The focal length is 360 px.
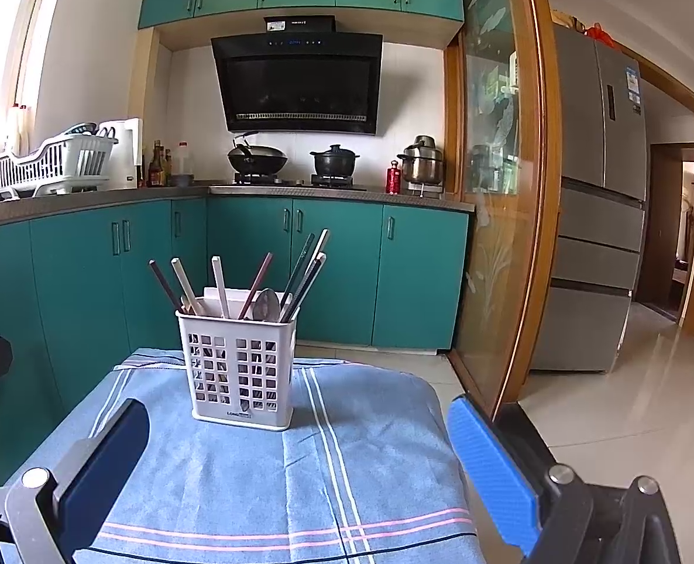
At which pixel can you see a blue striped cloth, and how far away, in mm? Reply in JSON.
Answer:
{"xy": [271, 498], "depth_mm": 328}

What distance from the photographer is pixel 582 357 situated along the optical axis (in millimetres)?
1646

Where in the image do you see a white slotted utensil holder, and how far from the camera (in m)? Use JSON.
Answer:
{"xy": [241, 369], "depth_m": 0.418}

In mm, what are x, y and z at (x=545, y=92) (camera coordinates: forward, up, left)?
(940, 621, -674)

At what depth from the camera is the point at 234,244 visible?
5.539 feet

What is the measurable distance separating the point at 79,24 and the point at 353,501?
6.444ft

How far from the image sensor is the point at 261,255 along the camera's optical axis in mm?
1703

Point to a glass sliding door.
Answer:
(499, 211)

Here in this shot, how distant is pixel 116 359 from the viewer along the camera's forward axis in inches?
37.02

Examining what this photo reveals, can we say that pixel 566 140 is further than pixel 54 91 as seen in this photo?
Yes

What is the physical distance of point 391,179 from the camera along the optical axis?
204.8cm

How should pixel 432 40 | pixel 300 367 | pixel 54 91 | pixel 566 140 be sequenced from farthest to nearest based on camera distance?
1. pixel 432 40
2. pixel 566 140
3. pixel 54 91
4. pixel 300 367

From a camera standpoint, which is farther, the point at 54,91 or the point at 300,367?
the point at 54,91

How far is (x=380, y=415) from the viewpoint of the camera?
19.20 inches

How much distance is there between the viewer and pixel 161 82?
178.5 centimetres

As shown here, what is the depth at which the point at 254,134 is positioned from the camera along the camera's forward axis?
201.0cm

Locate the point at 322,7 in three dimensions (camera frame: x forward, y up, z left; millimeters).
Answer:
(1478, 1428, 72)

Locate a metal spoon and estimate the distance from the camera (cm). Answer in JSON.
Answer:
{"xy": [266, 305], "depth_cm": 43.8}

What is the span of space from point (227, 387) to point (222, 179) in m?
1.922

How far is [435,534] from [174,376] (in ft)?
1.474

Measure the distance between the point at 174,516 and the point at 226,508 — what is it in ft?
0.184
